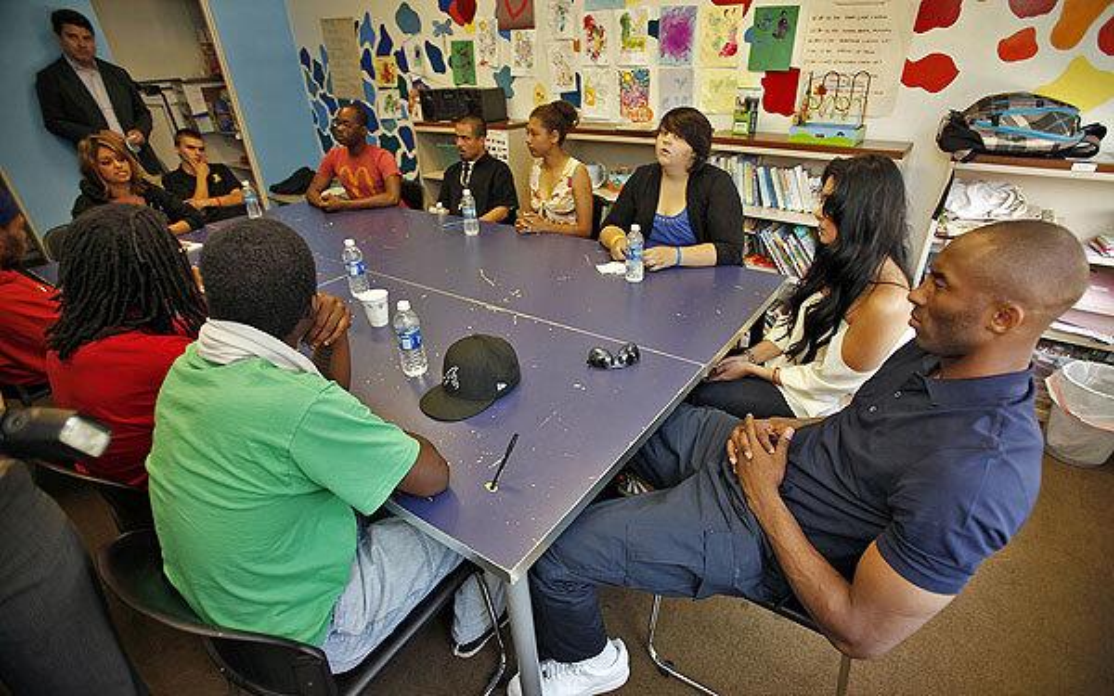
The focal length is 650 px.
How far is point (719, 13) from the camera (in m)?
3.10
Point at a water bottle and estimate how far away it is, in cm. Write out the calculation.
Location: (409, 340)
Edge pixels: (401, 299), (416, 375)
Apparent size = √((416 − 401)² + (375 − 299)²) = 77 px
True size ≈ 20.0 cm
Depth = focal length × true size ÷ apparent size = 650 × 20.0 ÷ 77 = 168.8 cm
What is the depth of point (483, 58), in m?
4.11
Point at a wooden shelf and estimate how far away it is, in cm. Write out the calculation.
Location: (747, 143)
Edge pixels: (569, 136), (906, 154)
Apparent size = √((906 − 569)² + (154 − 136)²) = 337 px
True size ≈ 154.4 cm
Depth = focal length × true size ÷ apparent size = 650 × 154.4 ÷ 337 = 297.8 cm
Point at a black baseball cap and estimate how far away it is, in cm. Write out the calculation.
Location: (472, 377)
Edge pixels: (429, 416), (509, 344)
Apparent size = √((509 − 429)² + (416 − 344)²) = 108 px
True size ≈ 25.7 cm
Depth = focal length × true size ÷ apparent size = 650 × 25.7 ÷ 108 = 154.7 cm
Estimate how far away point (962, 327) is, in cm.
120.1
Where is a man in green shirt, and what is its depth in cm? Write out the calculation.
Location: (288, 464)
Edge pixels: (214, 234), (355, 665)
Apparent size = √((355 − 214)² + (665 − 234)²) = 453 px
True size ≈ 81.9 cm
Depth = focal length × true size ÷ apparent size = 650 × 81.9 ÷ 453 = 117.5 cm
